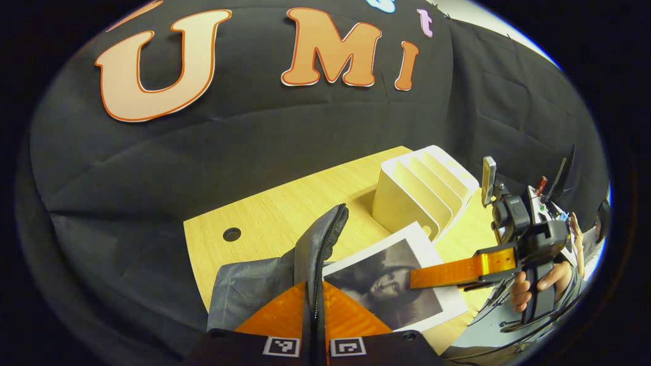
[request] the depth at the grey fabric schoolbag seen at (249,282)?
A: 18cm
B: 73cm
C: 37cm
[reply] C
[request] what depth is the pale wood-grain worktop seen at (280,214) at
A: 33cm
B: 61cm
[reply] B
[request] What distance is the point at (199,273) from the camera at?
A: 67cm
B: 39cm
C: 23cm
[reply] B
[request] In this picture, how far from the camera is the point at (324,98)?
A: 138cm
B: 60cm
C: 91cm
[reply] B
